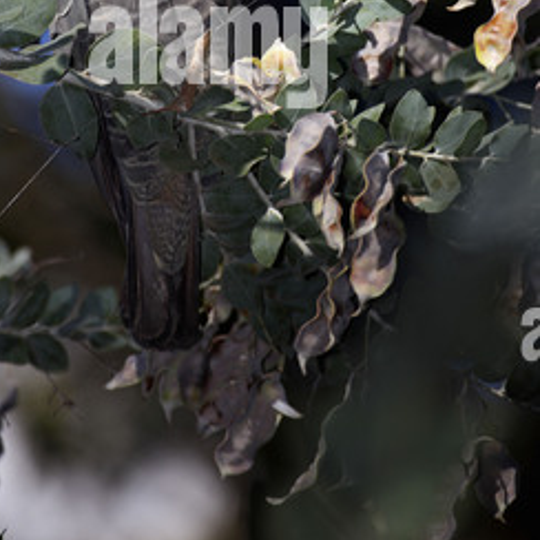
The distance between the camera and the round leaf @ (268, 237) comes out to 83 centimetres.
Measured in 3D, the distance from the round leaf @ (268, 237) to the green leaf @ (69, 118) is 13 centimetres.
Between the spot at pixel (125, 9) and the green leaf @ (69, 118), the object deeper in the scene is the spot at pixel (125, 9).
